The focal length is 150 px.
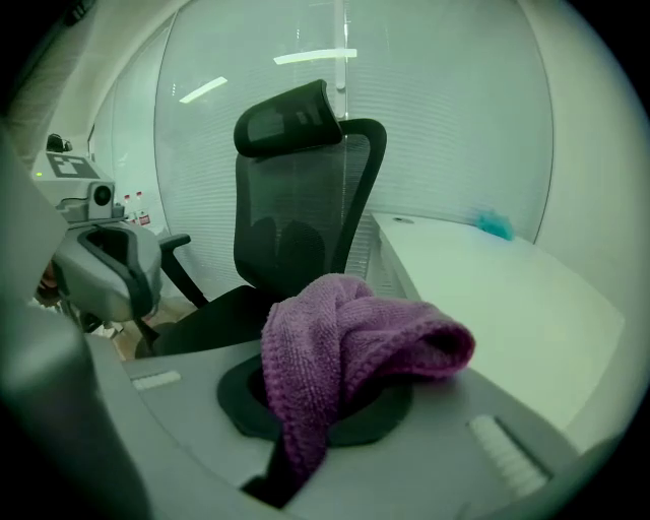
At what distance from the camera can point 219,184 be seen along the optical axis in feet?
1.934

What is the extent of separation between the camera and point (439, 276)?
168 mm

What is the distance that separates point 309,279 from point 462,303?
0.354 metres

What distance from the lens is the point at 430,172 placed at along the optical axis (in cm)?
43.8

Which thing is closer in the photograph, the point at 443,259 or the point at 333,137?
the point at 443,259

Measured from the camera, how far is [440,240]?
29.4 cm

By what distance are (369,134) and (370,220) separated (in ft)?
0.982

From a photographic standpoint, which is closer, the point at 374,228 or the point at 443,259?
the point at 443,259

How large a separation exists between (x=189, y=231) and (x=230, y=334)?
74.3cm

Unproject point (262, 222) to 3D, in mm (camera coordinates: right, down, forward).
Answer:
(-198, -108, 480)

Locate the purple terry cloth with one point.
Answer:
(345, 346)

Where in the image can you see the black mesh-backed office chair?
(297, 204)

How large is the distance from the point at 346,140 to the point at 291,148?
161 millimetres

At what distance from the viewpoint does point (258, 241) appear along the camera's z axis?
0.495 m

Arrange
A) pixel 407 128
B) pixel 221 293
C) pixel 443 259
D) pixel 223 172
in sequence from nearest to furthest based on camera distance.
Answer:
pixel 443 259, pixel 407 128, pixel 223 172, pixel 221 293

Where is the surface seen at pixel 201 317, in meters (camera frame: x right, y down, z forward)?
(-0.422, 0.215, 0.431)

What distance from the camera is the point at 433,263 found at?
0.199m

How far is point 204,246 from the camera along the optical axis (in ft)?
2.518

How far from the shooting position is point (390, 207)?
518 mm
